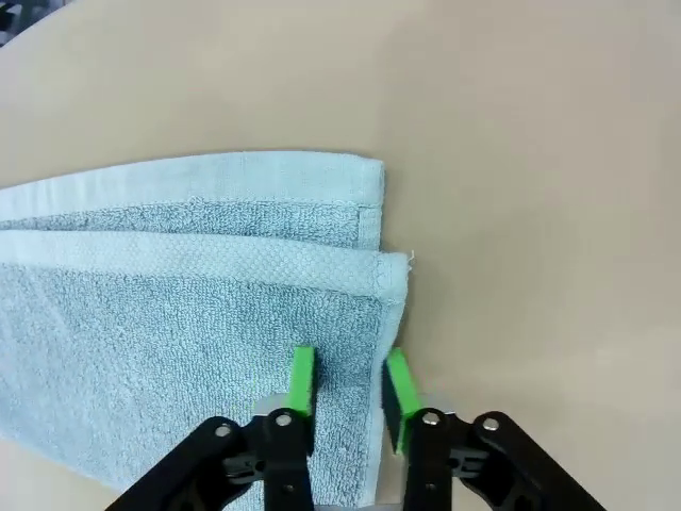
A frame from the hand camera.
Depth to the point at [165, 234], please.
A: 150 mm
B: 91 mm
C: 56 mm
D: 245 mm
A
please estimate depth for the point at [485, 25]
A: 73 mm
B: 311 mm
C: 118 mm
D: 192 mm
C
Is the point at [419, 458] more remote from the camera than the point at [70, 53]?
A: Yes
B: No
B
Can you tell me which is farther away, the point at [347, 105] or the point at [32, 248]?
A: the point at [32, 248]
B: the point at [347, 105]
A
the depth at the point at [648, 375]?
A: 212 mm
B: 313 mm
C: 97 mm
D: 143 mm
D
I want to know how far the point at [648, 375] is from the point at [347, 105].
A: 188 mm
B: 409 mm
A
